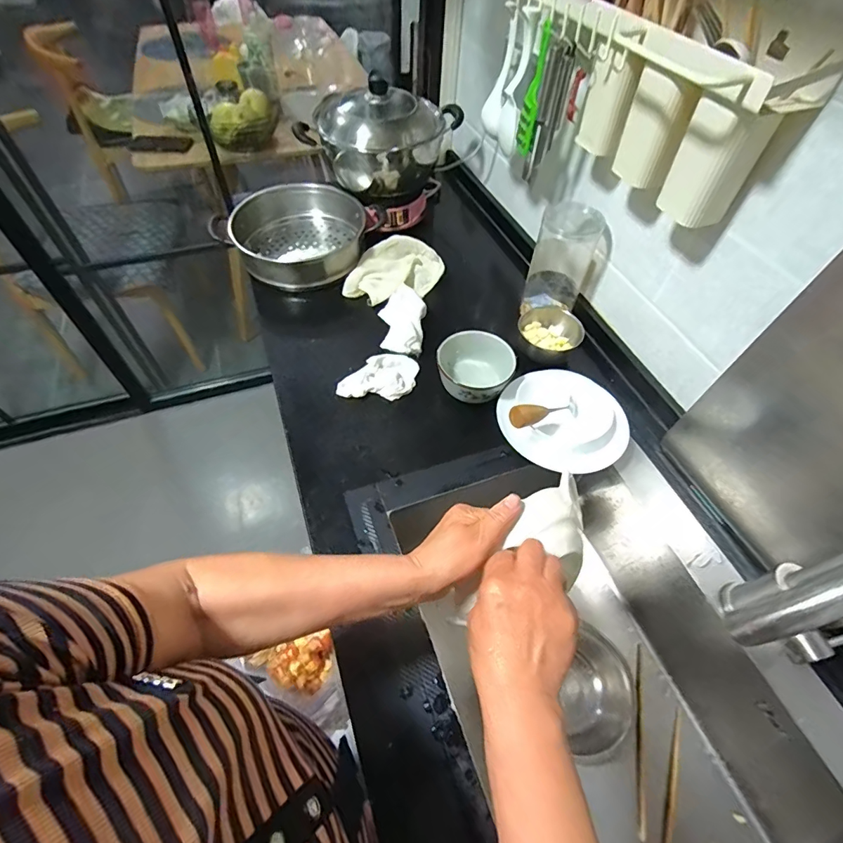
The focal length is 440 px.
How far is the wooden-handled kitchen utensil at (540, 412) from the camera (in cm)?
65.2
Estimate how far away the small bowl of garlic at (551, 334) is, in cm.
76.7
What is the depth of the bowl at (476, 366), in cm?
72.3
